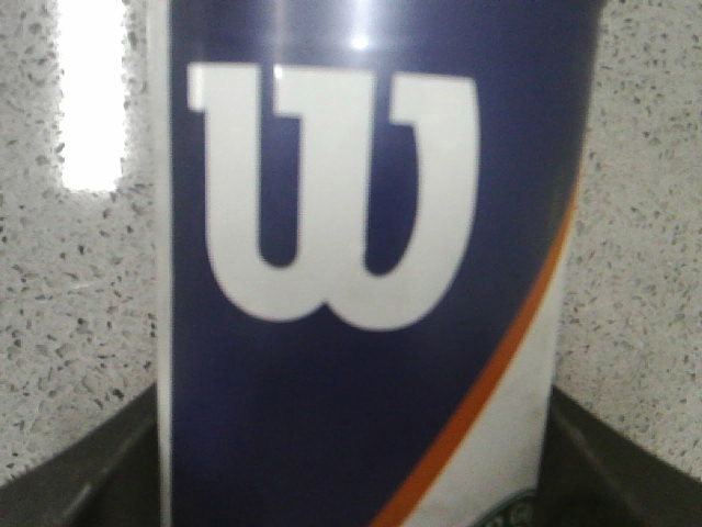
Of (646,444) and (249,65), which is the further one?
(646,444)

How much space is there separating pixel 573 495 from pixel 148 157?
0.11m

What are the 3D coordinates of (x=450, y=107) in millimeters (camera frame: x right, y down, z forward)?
(12, -16, 62)

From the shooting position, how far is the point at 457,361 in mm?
70

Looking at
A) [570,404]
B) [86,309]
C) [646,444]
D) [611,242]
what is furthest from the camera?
[646,444]

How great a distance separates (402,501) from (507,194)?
43 mm

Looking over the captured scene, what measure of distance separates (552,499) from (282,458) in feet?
0.11

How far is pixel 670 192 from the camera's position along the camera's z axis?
0.541 feet

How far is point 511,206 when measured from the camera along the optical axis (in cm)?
6.7

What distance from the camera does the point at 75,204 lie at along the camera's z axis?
0.13m

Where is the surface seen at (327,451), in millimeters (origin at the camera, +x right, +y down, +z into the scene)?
(-3, 26, 70)

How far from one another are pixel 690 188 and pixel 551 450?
12.4 centimetres

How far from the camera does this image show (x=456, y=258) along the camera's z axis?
66 mm

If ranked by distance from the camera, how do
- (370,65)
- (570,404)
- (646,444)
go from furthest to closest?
(646,444) > (570,404) > (370,65)

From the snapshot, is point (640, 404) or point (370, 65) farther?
point (640, 404)

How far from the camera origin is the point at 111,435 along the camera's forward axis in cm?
7.6

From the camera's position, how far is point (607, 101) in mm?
153

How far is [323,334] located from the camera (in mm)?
67

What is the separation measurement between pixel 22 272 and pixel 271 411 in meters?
0.09

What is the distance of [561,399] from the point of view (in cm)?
8.7

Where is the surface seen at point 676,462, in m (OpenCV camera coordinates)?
(0.115, 0.074, 0.190)

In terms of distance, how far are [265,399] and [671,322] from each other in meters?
0.16

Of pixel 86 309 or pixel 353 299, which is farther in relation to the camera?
pixel 86 309
